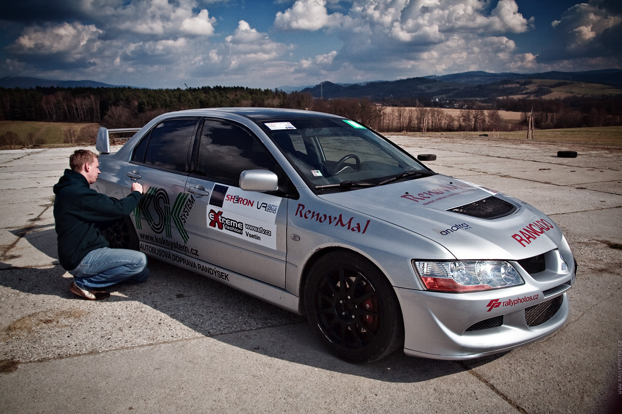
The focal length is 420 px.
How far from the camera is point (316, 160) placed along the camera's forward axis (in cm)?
337

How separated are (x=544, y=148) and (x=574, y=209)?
40.6 ft

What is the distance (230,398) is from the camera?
2.45 metres

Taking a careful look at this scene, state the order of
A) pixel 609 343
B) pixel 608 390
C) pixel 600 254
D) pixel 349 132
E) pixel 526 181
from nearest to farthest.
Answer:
pixel 608 390 → pixel 609 343 → pixel 349 132 → pixel 600 254 → pixel 526 181

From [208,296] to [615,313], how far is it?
3.43m

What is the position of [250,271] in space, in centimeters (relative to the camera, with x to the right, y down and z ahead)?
(-47, 50, 331)

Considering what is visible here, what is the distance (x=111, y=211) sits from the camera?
371 centimetres

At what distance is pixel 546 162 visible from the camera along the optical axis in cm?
1309

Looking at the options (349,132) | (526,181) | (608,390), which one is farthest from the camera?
(526,181)

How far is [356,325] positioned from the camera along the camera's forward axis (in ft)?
8.94

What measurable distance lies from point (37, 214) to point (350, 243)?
659 cm

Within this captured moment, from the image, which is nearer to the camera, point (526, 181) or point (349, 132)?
point (349, 132)

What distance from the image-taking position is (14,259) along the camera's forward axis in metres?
4.87

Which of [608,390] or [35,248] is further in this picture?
[35,248]

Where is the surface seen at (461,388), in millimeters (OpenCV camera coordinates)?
(897, 1084, 2527)

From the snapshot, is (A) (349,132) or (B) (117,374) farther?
(A) (349,132)

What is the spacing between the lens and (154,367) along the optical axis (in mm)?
2766

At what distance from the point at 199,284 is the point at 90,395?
1.74 meters

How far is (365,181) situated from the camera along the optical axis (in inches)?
129

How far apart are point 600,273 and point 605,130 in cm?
4730

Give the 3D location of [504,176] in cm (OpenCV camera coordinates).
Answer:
(478, -74, 1045)

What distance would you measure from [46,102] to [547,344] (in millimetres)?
94799

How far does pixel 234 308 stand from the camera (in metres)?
3.63
